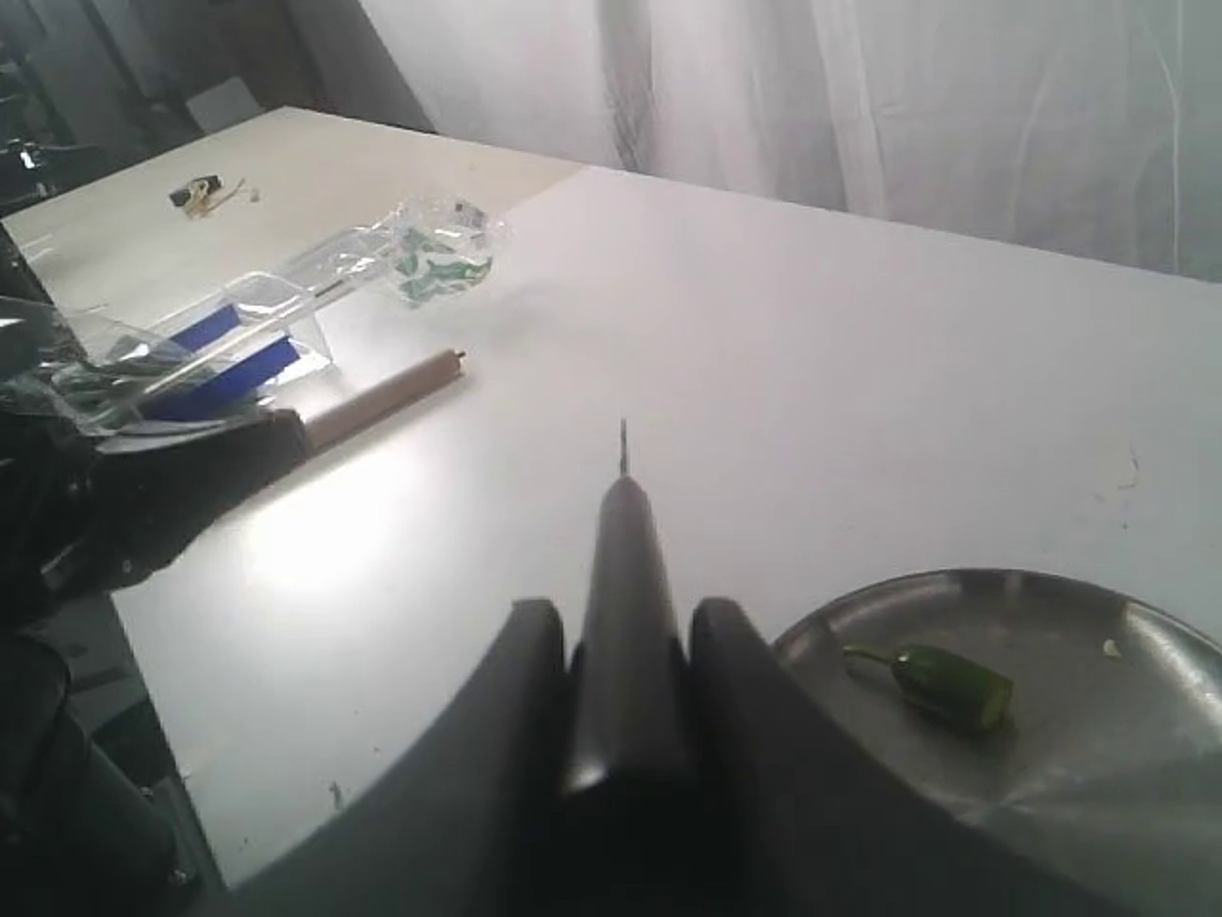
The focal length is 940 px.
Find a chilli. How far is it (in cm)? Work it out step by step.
Pixel: (948, 682)
Opposite edges: (914, 703), (941, 650)
Span in the image = sqrt((941 - 914)^2 + (703 - 650)^2) = 59 px
Actual span ≈ 2.9 cm
Depth = focal length * actual span / span in the image = 940 * 2.9 / 59 = 46.2 cm
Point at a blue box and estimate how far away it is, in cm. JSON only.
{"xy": [218, 363], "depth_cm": 94.0}
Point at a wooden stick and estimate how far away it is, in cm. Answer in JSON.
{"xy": [384, 398], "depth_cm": 89.1}
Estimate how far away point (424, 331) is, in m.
1.031
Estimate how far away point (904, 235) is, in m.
0.910
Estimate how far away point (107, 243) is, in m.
1.718
